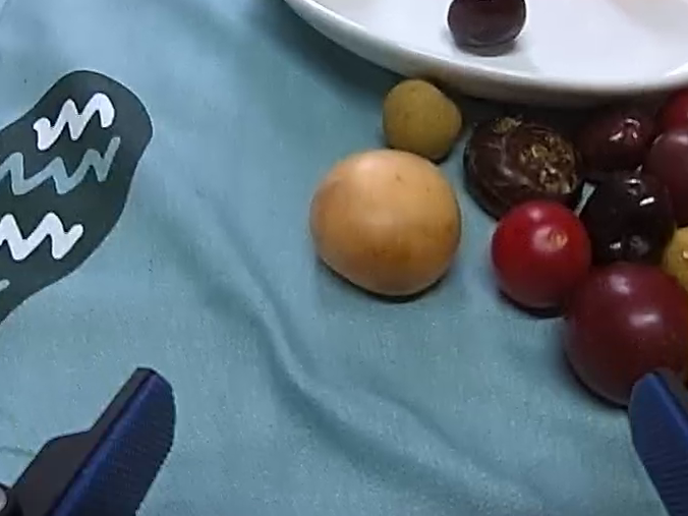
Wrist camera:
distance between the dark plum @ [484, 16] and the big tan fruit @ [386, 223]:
4 in
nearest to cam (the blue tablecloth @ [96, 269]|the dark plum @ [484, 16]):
the blue tablecloth
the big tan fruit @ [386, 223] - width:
2 in
